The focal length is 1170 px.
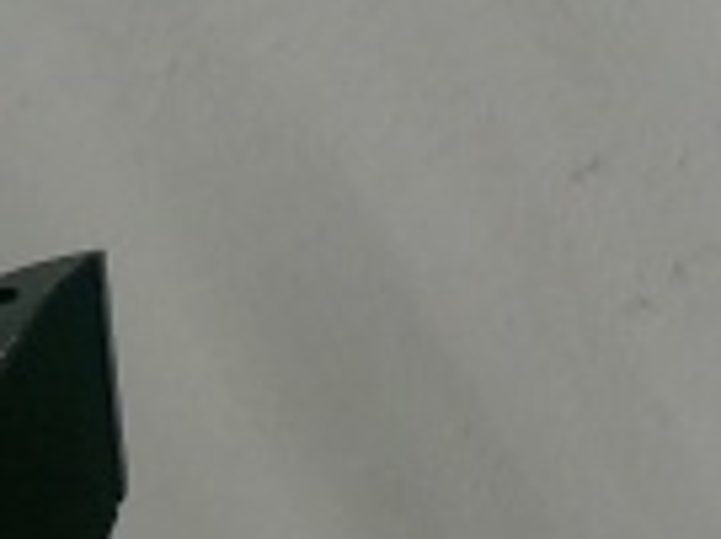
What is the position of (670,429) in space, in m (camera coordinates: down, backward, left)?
(0.030, -0.219, -0.059)

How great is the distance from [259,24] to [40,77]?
0.041 meters

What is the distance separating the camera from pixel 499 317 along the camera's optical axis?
0.218 meters

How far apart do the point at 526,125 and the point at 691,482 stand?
0.246 feet

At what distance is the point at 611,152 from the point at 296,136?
0.060m

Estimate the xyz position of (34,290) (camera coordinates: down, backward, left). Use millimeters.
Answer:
(2, -93, 26)

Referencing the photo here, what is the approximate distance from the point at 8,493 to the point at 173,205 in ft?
0.453

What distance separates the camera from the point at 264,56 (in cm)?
21.9

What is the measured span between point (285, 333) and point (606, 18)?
8.7cm

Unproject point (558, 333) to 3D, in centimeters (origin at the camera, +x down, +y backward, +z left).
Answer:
(1.2, -21.9, -3.7)

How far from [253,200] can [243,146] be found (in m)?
0.010

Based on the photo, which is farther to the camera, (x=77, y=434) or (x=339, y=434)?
(x=339, y=434)

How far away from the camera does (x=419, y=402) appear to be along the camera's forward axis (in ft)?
0.709

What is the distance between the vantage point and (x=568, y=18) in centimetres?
22.3

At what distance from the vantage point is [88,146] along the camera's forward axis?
0.215 m

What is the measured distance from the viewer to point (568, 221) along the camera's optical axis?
0.723 ft

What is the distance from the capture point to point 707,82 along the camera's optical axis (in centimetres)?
22.4

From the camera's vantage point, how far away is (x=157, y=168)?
216mm

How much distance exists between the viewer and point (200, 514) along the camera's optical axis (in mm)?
212
